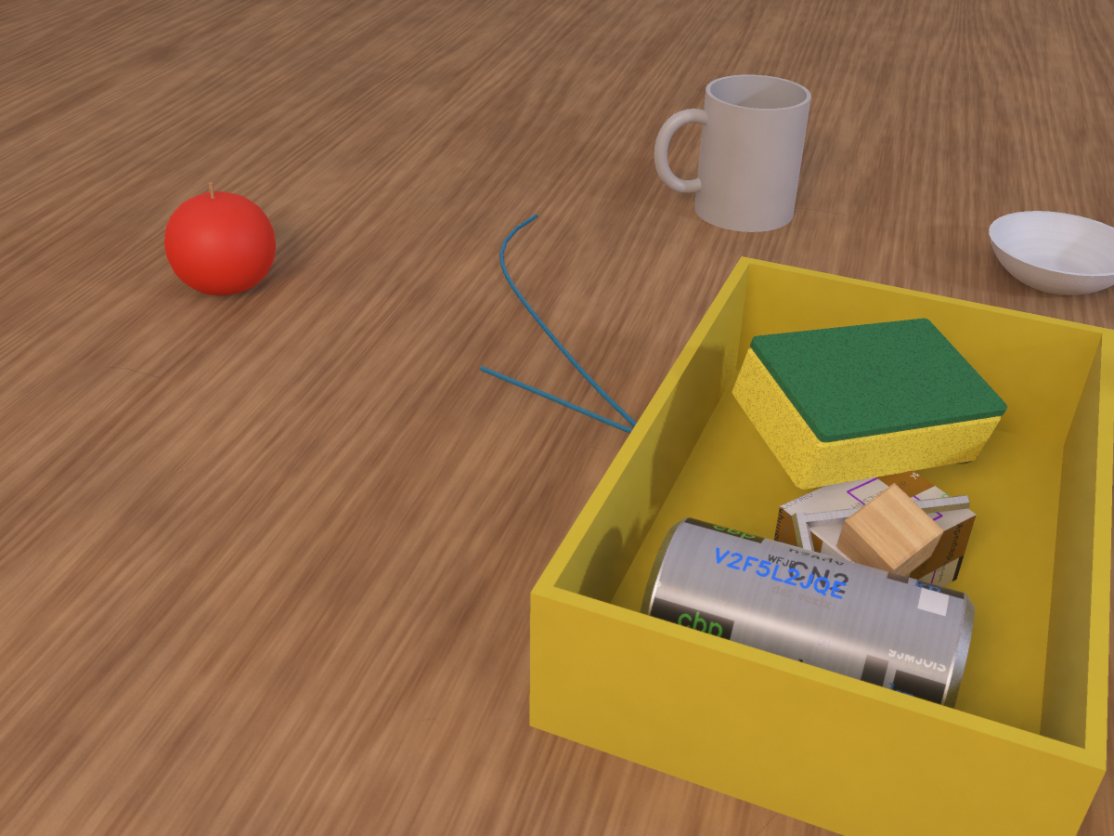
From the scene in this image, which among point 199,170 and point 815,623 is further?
point 199,170

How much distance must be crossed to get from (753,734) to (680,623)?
0.051 meters

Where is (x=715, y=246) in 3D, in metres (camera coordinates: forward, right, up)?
(0.824, 0.116, 0.125)

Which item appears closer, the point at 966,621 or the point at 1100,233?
the point at 966,621

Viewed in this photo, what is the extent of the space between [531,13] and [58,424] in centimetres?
86.3

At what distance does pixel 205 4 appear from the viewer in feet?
4.311

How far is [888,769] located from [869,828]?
0.034m

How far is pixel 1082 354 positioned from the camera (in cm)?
59.3

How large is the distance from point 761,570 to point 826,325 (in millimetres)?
242

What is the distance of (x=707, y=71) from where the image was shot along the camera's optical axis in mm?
1146

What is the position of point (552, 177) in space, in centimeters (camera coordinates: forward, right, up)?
(92.0, -0.3, 19.6)

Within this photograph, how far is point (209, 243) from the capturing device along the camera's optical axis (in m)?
0.708

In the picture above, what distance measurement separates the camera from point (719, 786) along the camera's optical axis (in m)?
0.436

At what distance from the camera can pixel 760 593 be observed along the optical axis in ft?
1.429

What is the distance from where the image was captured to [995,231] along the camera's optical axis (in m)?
0.794

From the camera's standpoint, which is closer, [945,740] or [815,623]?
[945,740]

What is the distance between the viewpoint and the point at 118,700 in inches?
18.49
